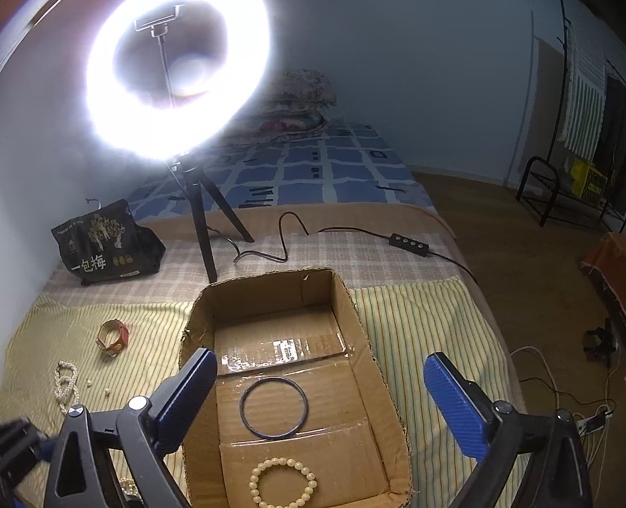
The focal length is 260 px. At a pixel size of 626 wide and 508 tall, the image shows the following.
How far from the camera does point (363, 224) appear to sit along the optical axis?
1.583 feet

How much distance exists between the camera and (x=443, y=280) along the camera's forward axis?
35.2 cm

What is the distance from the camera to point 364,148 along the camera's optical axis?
37.65 inches

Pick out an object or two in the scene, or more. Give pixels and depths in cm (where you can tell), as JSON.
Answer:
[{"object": "black printed bag", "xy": [104, 245], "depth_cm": 35.0}, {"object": "thin dark bangle", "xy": [273, 407]}, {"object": "lit ring light", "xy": [176, 73]}, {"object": "cream bead bracelet", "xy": [282, 484]}, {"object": "tripod", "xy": [203, 233], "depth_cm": 36.7}, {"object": "striped yellow cloth", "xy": [415, 321], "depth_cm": 30.0}]

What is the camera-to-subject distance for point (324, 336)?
0.951 feet

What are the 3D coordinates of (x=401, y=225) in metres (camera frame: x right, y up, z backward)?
(0.174, 0.059, -0.482)

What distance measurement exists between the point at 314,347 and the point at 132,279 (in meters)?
0.367

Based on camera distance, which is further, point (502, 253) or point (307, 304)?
point (502, 253)

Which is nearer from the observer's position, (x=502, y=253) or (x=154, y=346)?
(x=154, y=346)

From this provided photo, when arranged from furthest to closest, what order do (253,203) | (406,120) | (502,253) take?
1. (406,120)
2. (502,253)
3. (253,203)

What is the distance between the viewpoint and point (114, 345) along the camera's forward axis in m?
0.262

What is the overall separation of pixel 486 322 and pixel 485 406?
293 millimetres

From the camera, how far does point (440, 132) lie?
140.2 cm

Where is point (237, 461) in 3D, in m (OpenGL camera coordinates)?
(-0.075, -0.197, -0.178)

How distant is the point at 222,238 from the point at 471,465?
52.7 cm

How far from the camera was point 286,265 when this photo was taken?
15.79 inches

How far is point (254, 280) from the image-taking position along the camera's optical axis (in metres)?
0.290

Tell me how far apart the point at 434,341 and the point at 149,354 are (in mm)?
374
